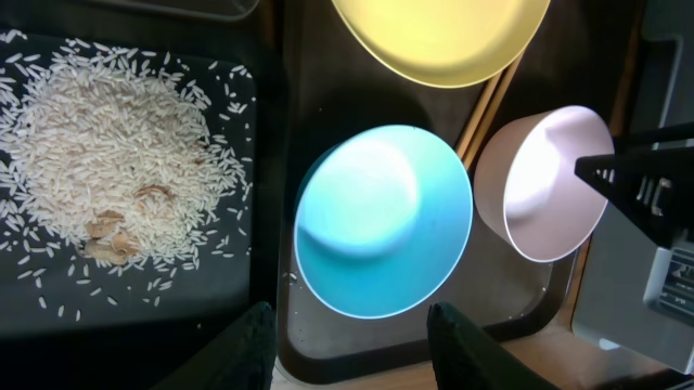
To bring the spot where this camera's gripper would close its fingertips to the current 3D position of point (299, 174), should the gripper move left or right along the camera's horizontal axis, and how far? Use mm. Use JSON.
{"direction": "left", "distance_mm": 31}

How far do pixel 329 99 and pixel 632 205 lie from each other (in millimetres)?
218

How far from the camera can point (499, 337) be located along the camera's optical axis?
1.099 feet

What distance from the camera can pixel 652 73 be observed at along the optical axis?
328mm

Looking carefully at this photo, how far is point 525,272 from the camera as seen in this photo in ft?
1.121

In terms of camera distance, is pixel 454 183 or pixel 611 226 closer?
pixel 454 183

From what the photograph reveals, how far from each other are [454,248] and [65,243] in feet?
0.753

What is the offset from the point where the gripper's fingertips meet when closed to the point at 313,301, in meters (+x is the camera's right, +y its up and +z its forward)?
(-0.025, -0.043, 0.161)

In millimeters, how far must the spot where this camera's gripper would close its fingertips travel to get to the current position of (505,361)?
44

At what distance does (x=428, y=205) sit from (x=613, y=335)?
276 millimetres

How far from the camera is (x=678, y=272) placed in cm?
31.2

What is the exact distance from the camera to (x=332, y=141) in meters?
0.233

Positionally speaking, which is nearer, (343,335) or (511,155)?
(511,155)

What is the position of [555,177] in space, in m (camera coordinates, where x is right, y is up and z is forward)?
(0.183, 0.017, 0.311)

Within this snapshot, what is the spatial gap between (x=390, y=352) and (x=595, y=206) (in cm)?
20.9

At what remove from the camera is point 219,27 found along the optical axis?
7.42 inches

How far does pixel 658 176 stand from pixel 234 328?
26.6cm

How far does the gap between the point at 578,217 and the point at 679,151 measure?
0.101m

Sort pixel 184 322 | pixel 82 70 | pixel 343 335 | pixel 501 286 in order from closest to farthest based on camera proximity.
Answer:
pixel 82 70 < pixel 184 322 < pixel 343 335 < pixel 501 286

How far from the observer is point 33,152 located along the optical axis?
0.170 m

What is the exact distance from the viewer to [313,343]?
0.868 ft

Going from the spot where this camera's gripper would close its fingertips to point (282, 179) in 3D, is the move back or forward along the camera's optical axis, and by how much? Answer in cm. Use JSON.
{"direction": "forward", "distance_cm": 9.9}

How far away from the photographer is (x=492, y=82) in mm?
268

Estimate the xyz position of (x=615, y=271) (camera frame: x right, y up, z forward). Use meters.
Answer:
(0.271, -0.077, 0.355)

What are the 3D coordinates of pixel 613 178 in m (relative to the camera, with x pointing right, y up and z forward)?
(0.194, 0.013, 0.256)

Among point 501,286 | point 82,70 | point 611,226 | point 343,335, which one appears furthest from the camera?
point 611,226

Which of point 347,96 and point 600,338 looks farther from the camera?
point 600,338
